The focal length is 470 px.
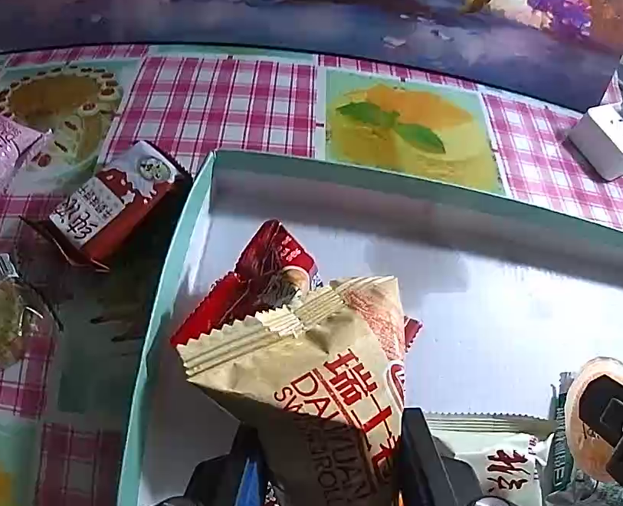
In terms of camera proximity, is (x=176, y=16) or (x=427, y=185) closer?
(x=427, y=185)

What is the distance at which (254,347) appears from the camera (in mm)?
103

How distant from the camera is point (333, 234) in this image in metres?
0.242

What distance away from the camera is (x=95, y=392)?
19.0 cm

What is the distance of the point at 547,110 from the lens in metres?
0.333

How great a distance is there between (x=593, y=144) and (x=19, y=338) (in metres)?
0.380

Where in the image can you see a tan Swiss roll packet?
(331, 412)

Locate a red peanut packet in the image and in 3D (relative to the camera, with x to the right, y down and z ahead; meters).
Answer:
(273, 258), at (-0.015, 0.002, 0.190)

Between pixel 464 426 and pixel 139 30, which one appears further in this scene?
pixel 139 30

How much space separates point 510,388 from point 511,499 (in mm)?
61

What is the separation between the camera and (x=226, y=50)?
315 mm

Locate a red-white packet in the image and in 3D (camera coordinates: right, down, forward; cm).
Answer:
(113, 205), at (-9.5, -2.4, 21.1)

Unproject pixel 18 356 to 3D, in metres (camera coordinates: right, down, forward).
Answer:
(-0.139, 0.045, 0.187)

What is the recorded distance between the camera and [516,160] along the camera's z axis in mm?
294

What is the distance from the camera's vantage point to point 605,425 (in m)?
0.122

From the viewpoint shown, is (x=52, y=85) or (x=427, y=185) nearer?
(x=427, y=185)

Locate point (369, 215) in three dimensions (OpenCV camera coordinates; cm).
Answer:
(3.1, -2.0, 24.7)

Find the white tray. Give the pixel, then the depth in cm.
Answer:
(522, 266), 24.8 cm

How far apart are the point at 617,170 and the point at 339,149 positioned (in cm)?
21.0

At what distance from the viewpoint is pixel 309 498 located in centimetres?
9.6

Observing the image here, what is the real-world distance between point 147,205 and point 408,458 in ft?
0.557
